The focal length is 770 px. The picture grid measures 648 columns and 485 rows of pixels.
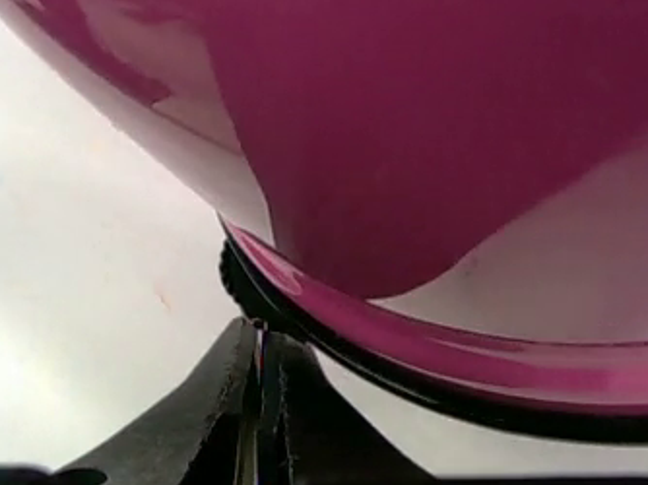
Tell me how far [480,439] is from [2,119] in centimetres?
23.3

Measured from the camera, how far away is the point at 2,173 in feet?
1.017

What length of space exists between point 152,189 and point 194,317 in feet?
0.172

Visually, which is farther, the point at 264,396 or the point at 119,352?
the point at 119,352

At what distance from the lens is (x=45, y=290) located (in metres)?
0.287

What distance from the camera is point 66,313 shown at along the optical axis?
0.280 m

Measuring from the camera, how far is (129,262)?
0.275m

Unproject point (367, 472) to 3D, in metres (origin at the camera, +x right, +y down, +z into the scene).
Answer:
(0.004, 0.023, 0.077)

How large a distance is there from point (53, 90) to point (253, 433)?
248 mm

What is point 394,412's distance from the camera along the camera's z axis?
0.225 meters

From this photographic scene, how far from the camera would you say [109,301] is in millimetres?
274

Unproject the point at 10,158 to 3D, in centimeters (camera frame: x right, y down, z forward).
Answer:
(-12.9, -3.5, 31.0)

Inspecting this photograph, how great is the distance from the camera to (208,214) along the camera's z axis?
26.7 centimetres

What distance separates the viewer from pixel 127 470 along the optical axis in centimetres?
7.7

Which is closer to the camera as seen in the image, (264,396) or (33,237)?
(264,396)

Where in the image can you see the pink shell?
(443, 0)

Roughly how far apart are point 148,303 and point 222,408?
177 millimetres
